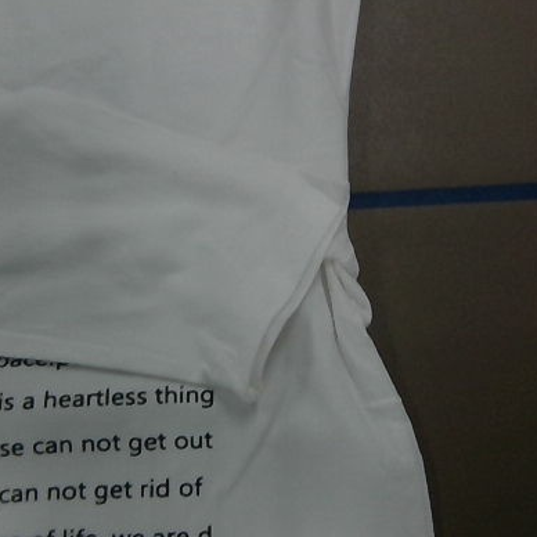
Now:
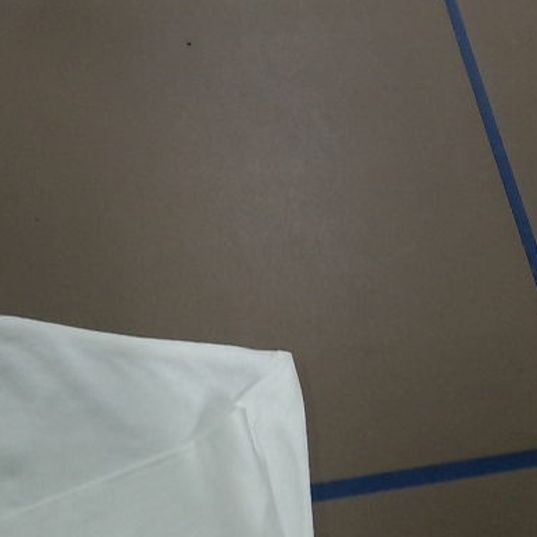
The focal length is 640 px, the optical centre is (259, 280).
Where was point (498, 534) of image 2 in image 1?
out of view
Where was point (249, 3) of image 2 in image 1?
out of view
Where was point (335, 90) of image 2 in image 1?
out of view
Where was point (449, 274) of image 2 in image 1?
[522, 3]
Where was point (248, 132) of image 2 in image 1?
out of view
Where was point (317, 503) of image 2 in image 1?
[354, 210]
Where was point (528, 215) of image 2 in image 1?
out of view
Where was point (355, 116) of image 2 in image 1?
out of view
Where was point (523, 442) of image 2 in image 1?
out of view
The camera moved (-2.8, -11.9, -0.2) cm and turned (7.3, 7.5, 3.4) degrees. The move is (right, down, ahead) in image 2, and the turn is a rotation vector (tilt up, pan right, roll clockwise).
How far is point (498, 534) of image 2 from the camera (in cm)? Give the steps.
In image 1: out of view, so can't triangulate
Depth ≈ 35.9 cm
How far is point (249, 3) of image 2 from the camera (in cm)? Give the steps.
In image 1: out of view, so can't triangulate
Depth ≈ 49.5 cm
